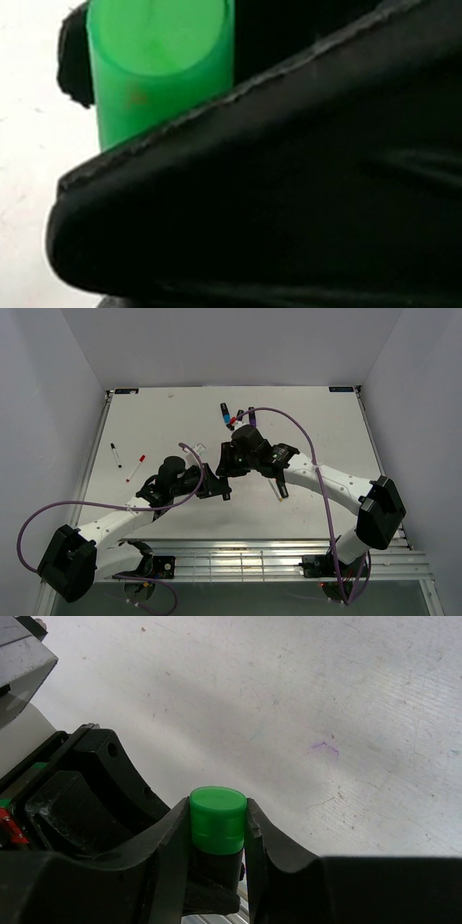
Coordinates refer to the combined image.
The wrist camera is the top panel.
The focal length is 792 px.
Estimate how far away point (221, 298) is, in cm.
8.7
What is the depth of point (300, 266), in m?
0.08
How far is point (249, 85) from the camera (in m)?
0.07
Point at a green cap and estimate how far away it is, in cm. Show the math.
Pixel: (161, 41)
Opposite edges: (89, 53), (234, 38)
Span in pixels = √((234 − 89)² + (53 − 38)²) = 146 px
Real span ≈ 1.6 cm
Depth = focal length × real span / span in pixels = 792 × 1.6 / 146 = 8.7 cm
